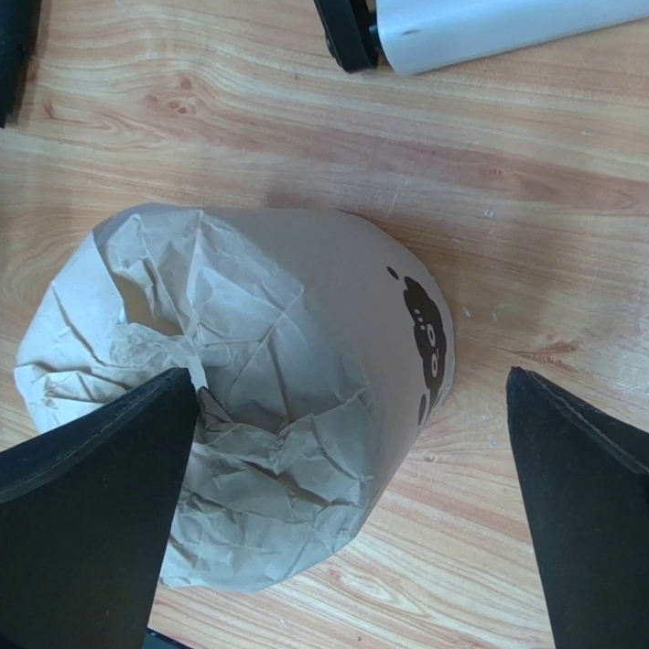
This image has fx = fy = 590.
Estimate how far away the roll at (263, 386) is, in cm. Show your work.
Actual span ≈ 9.8 cm
Endpoints: (120, 213), (369, 515)
Apparent span = √((369 − 120)² + (515 − 213)²) = 391 px
Depth = focal length × actual span / apparent span = 590 × 9.8 / 391 = 14.8 cm
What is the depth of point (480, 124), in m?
0.225
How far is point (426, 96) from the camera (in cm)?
23.0
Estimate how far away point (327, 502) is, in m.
0.139
